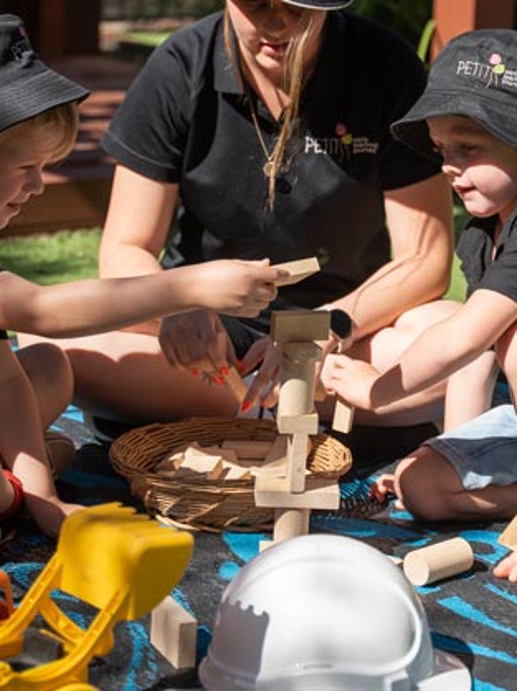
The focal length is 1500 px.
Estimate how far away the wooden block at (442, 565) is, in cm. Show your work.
Edges: (404, 573), (473, 550)
Actual span ≈ 13.9 cm
Span in pixels = √((473 − 404)² + (573 − 550)²) = 73 px
Distance from the camera = focal length × actual span / span in pixels = 1500 × 13.9 / 73 = 285.6 cm
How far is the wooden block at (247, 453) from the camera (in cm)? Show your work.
Edges: (220, 446), (272, 448)
Actual span ≈ 11.5 cm
Span in pixels = √((272 − 220)² + (448 − 446)²) = 52 px
Distance from the camera = focal length × actual span / span in pixels = 1500 × 11.5 / 52 = 331.7 cm
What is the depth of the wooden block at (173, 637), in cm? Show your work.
Edges: (173, 598), (173, 668)
Actual span ≈ 11.8 cm
Span in pixels = 668 − 598 = 70 px
Distance from the camera = focal length × actual span / span in pixels = 1500 × 11.8 / 70 = 252.9 cm
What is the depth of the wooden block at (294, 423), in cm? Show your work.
Edges: (276, 426), (318, 424)
Actual span ≈ 7.7 cm
Span in pixels = √((318 − 276)² + (426 − 424)²) = 42 px
Distance from the camera = focal length × actual span / span in pixels = 1500 × 7.7 / 42 = 275.0 cm
